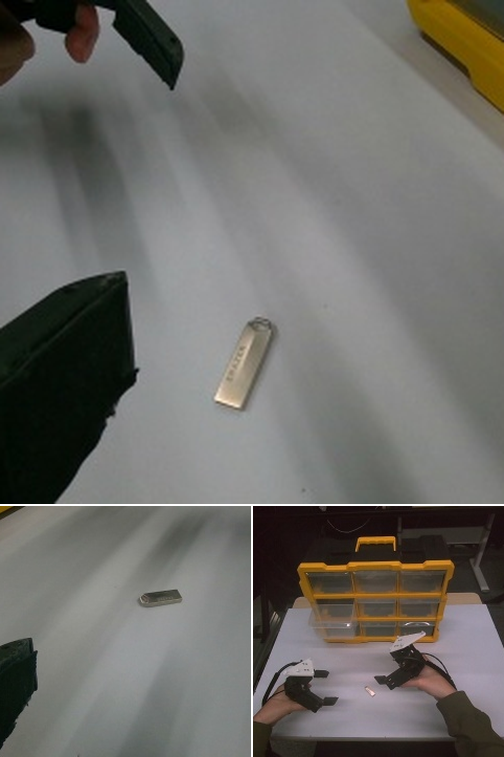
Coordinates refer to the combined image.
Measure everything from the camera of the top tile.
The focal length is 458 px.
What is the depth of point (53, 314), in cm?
6.9
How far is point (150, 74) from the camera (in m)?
0.321
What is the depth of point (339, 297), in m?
0.204
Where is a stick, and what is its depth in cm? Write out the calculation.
Position in the image: (244, 366)
Edge pixels: (228, 405), (264, 318)
Apparent size = sqrt((264 - 228)^2 + (405 - 318)^2) = 94 px
Actual size: about 3.9 cm
Distance from the camera = focal length * actual size / apparent size = 458 * 3.9 / 94 = 19.0 cm
